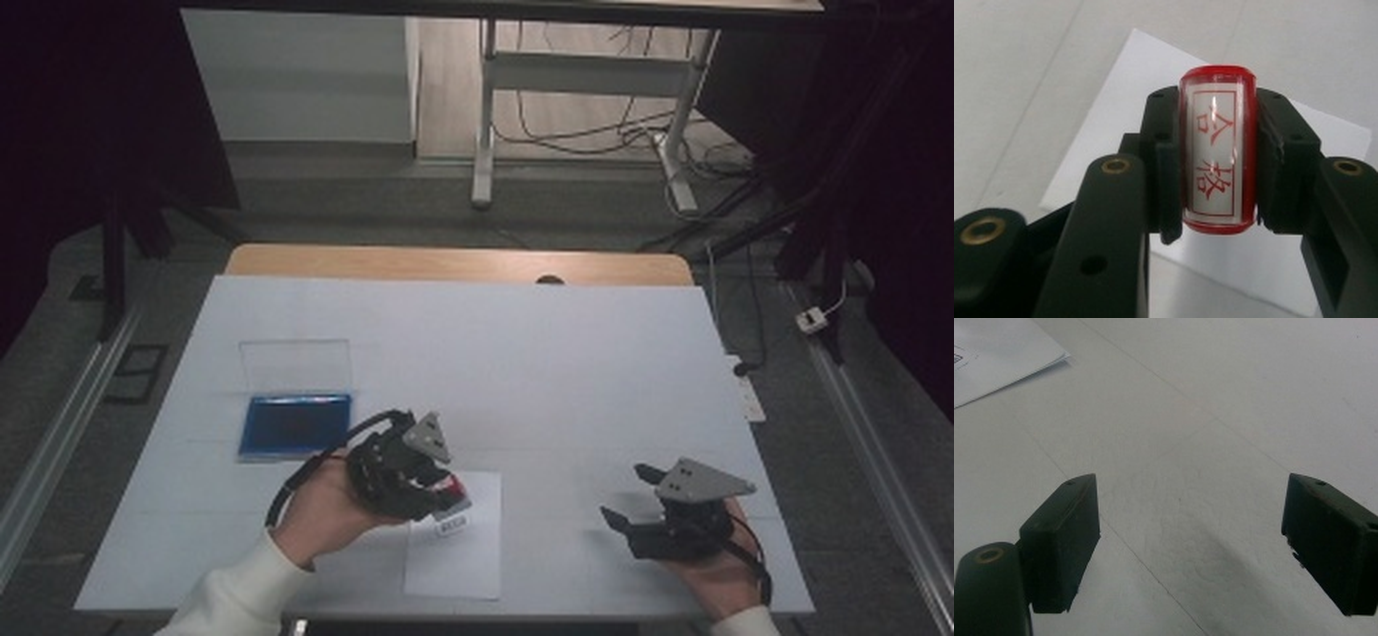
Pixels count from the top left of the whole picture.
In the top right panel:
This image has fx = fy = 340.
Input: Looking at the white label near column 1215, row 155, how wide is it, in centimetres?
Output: approx. 1.5 centimetres
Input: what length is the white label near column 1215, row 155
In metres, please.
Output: approx. 0.040 metres
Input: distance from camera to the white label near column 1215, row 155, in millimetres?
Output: approx. 96 millimetres
